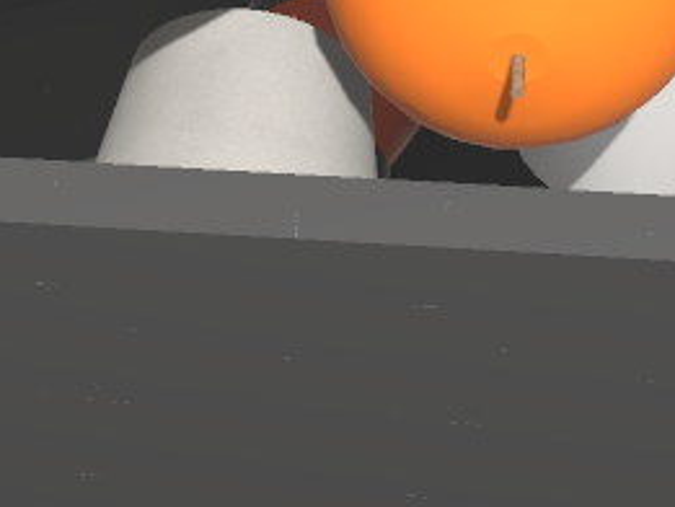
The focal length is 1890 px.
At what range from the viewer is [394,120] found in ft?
1.46

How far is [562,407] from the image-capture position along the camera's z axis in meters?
0.28

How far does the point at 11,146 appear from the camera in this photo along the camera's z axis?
0.48 meters

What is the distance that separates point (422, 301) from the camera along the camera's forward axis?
0.867 feet
